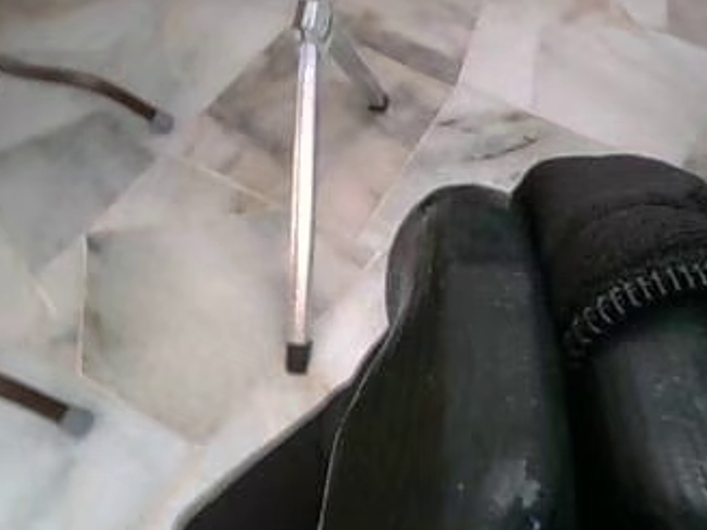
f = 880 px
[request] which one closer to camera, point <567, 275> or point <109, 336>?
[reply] Point <567, 275> is closest.
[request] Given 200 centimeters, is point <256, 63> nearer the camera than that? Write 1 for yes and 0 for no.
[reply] 1
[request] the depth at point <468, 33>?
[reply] The depth is 128.7 centimeters.
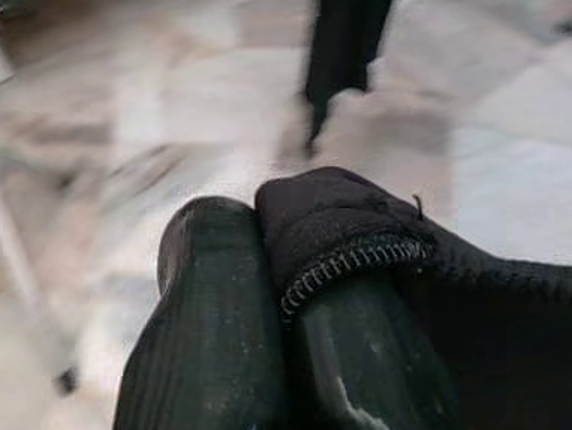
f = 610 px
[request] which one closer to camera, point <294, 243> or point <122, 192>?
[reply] Point <294, 243> is closest.
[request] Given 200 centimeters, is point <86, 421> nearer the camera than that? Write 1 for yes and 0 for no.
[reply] 1
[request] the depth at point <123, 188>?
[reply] The depth is 106.2 centimeters.
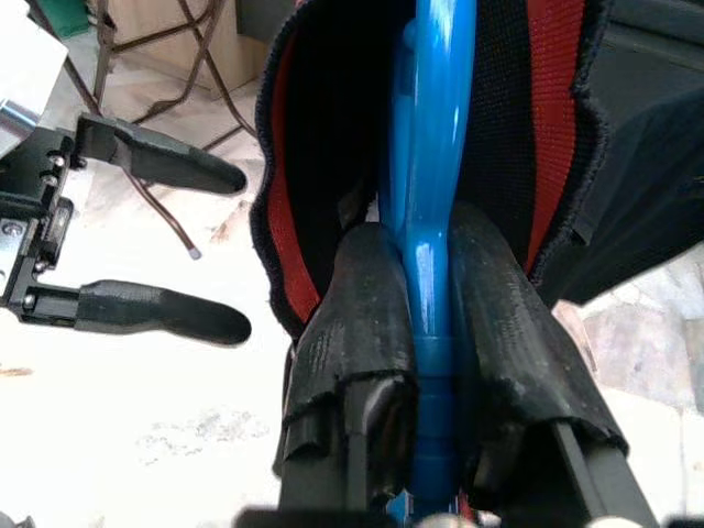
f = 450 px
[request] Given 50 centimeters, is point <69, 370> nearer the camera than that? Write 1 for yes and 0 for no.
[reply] 0
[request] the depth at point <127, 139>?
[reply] The depth is 20.2 centimeters.
